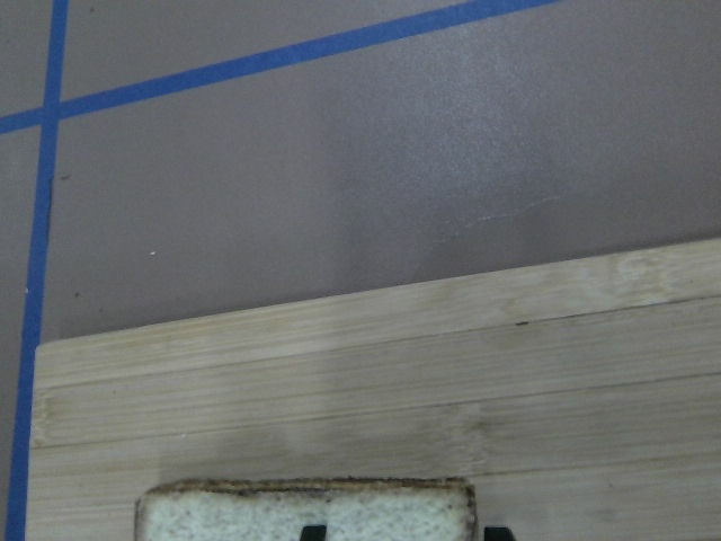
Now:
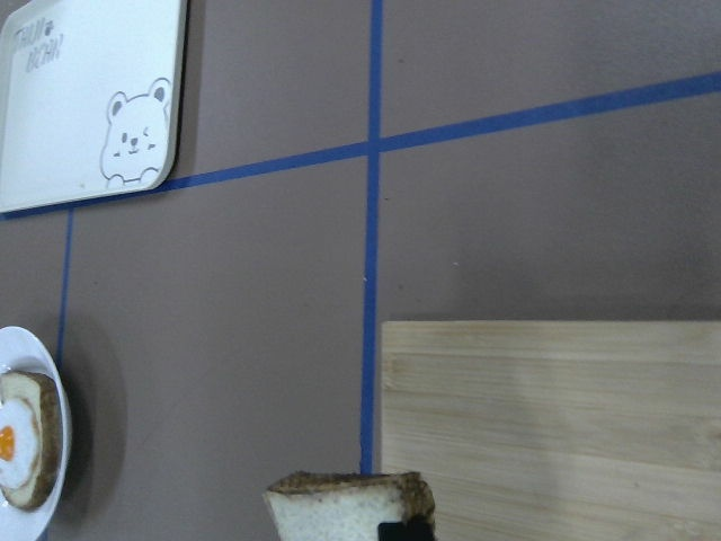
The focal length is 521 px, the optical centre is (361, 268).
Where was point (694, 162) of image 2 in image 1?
[422, 104]
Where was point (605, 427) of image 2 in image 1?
[339, 444]
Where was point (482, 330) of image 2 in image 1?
[176, 332]
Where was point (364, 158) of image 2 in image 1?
[36, 128]
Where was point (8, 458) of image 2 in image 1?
out of view
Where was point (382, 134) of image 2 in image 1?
[62, 97]
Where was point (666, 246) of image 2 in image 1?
[400, 201]
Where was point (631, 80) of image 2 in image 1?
[351, 21]
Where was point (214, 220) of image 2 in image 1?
out of view
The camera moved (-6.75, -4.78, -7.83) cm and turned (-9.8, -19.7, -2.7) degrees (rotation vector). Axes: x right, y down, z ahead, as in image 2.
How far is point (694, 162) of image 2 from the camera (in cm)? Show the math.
In image 1: (422, 104)
Lens distortion: small
Corrected for the turn = (422, 104) rotated by (9.8, 19.7, 2.7) degrees = (645, -20)
Disparity in y = -20 - 162 = -182 px
Pixels from centre = -20 - 268 = -288 px
Depth = (focal length * move down - pixels from centre * move ahead) / disparity = (521 * (-4.78) - (-288) * (-7.83)) / (-182) = (-2490.38 - 2255.04) / (-182) = -4745.42 / (-182) = 26.1 cm
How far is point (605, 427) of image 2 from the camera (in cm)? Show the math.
In image 1: (339, 444)
Lens distortion: small
Corrected for the turn = (339, 444) rotated by (9.8, 19.7, 2.7) degrees = (514, 357)
Disparity in x = 514 - 605 = -91 px
Pixels from centre = 514 - 361 = 153 px
Depth = (focal length * move right - pixels from centre * move ahead) / disparity = (521 * (-6.75) - 153 * (-7.83)) / (-91) = (-3516.75 - (-1197.99)) / (-91) = -2318.76 / (-91) = 25.5 cm
